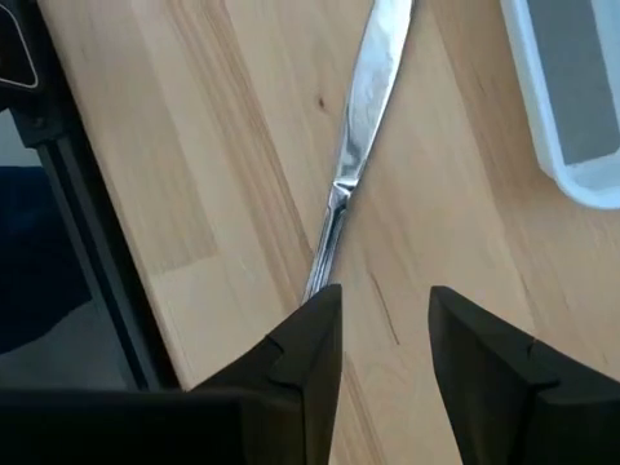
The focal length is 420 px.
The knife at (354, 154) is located 111 millimetres from the end effector's fingertips.
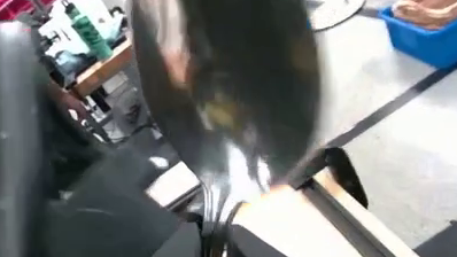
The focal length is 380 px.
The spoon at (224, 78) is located 47 millimetres from the end effector's fingertips.
